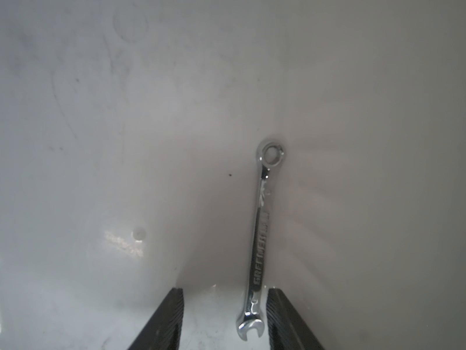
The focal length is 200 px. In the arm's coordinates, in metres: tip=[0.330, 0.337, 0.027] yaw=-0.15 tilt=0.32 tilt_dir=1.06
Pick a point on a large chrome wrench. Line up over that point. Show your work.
Large chrome wrench: at (271, 153)
Spot straight below the gripper: (226, 282)
Gap right in the picture ≈ 0.021 m
Gap up in the picture ≈ 0.063 m
Picture right, in the arm's axes = (cos(yaw), sin(yaw)) = (cos(-0.15), sin(-0.15)) = (0.989, -0.149)
Picture up, in the arm's axes = (-sin(yaw), cos(yaw)) = (0.149, 0.989)
Move = gap right * picture right + gap up * picture up = 0.021 * (0.989, -0.149) + 0.063 * (0.149, 0.989) = (0.030, 0.059) m
Target = tip + move = (0.330, 0.337) + (0.030, 0.059) = (0.360, 0.396) m
Distance to move = sqrt(0.030^2 + 0.059^2) = 0.066 m
Lined up before moving (within 0.02 m)? 0.066 >= 0.02, so no
